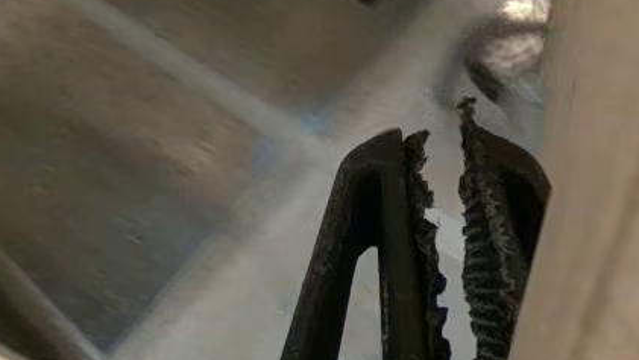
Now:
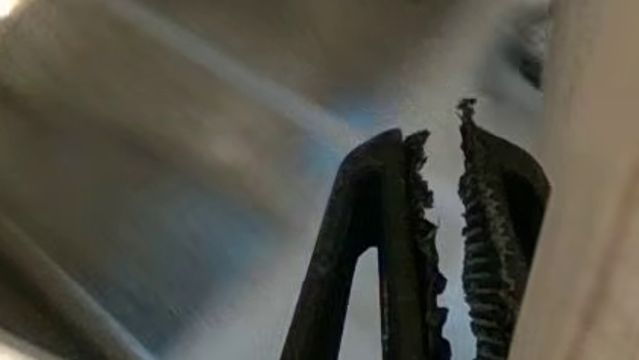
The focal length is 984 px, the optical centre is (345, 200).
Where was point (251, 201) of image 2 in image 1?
[206, 201]
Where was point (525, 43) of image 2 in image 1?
[483, 56]
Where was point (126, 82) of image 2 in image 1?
[86, 81]
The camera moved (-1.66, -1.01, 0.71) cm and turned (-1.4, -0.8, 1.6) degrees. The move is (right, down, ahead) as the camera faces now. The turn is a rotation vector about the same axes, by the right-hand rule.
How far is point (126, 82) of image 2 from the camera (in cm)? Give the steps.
Match in image 1: (86, 81)
Lens distortion: small
With the camera's turn undone = (86, 81) rotated by (1.4, 0.8, -1.6) degrees = (96, 64)
Shift in x = 96 - 126 = -30 px
Pixels from centre = 96 - 345 = -249 px
Depth = (focal length × move right - pixels from centre × move ahead) / shift = (984 × (-1.66) - (-249) × 0.71) / (-30) = (-1633.44 - (-176.79)) / (-30) = -1456.65 / (-30) = 48.6 cm
